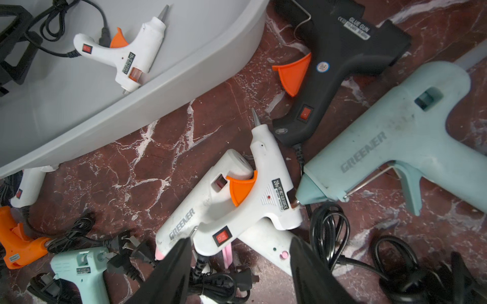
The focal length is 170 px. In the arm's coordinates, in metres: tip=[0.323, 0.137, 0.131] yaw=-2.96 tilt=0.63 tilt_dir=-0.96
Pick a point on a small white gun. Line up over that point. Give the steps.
Small white gun: pixel (258, 200)
Going straight down, the gripper lands at: (262, 213)
Offset right in the picture ≈ -0.005 m
Offset up in the picture ≈ 0.011 m
Picture right, in the arm's axes = (cos(yaw), sin(yaw)) = (cos(-2.96), sin(-2.96)) = (-0.984, -0.181)
Picture up, in the arm's axes = (-sin(yaw), cos(yaw)) = (0.181, -0.984)
Move = offset right · picture right + offset up · picture up = -0.005 · (-0.984, -0.181) + 0.011 · (0.181, -0.984) = (0.007, -0.010) m
New position = tip + move = (0.323, 0.137) + (0.007, -0.010) = (0.330, 0.127) m
Length of the move = √(0.007² + (-0.010)²) = 0.012 m
Lined up before moving (within 0.02 m)? 0.012 < 0.02, so yes
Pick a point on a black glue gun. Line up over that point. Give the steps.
Black glue gun: pixel (340, 53)
Going straight down, the gripper lands at: (262, 213)
Offset right in the picture ≈ 0.074 m
Offset up in the picture ≈ 0.143 m
Picture right, in the arm's axes = (cos(yaw), sin(yaw)) = (cos(-2.96), sin(-2.96)) = (-0.984, -0.181)
Picture up, in the arm's axes = (-sin(yaw), cos(yaw)) = (0.181, -0.984)
Move = offset right · picture right + offset up · picture up = 0.074 · (-0.984, -0.181) + 0.143 · (0.181, -0.984) = (-0.047, -0.154) m
New position = tip + move = (0.323, 0.137) + (-0.047, -0.154) = (0.276, -0.017) m
Length of the move = √((-0.047)² + (-0.154)²) = 0.161 m
Lined up before moving (within 0.02 m)? 0.161 ≥ 0.02, so no
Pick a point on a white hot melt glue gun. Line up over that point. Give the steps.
White hot melt glue gun: pixel (123, 56)
Going straight down, the gripper lands at: (262, 213)
Offset right in the picture ≈ -0.199 m
Offset up in the picture ≈ 0.187 m
Picture right, in the arm's axes = (cos(yaw), sin(yaw)) = (cos(-2.96), sin(-2.96)) = (-0.984, -0.181)
Picture up, in the arm's axes = (-sin(yaw), cos(yaw)) = (0.181, -0.984)
Move = offset right · picture right + offset up · picture up = -0.199 · (-0.984, -0.181) + 0.187 · (0.181, -0.984) = (0.230, -0.148) m
New position = tip + move = (0.323, 0.137) + (0.230, -0.148) = (0.553, -0.011) m
Length of the move = √(0.230² + (-0.148)²) = 0.274 m
Lined up before moving (within 0.02 m)? 0.274 ≥ 0.02, so no
